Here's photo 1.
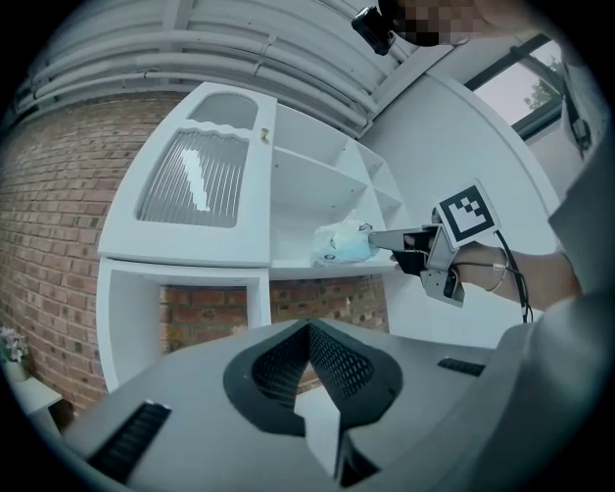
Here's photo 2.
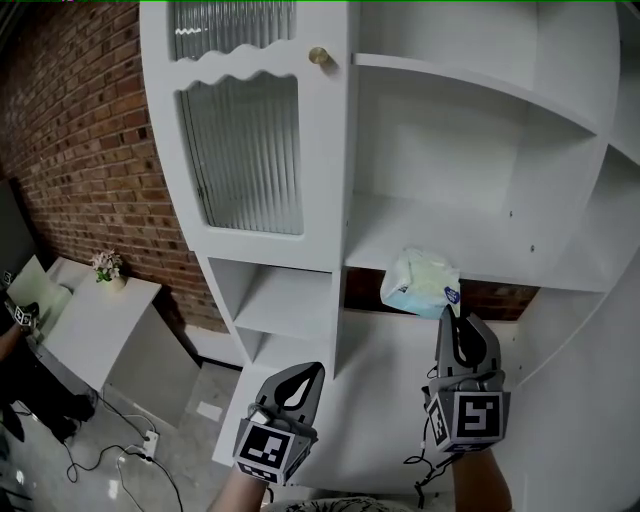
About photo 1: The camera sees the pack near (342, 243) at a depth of 0.254 metres.
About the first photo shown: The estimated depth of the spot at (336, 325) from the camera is 0.095 metres.
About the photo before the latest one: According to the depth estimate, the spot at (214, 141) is 0.265 metres from the camera.
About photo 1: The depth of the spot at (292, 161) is 0.402 metres.
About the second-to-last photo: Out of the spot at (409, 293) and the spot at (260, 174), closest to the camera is the spot at (260, 174).
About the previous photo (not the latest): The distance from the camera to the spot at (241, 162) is 0.281 metres.
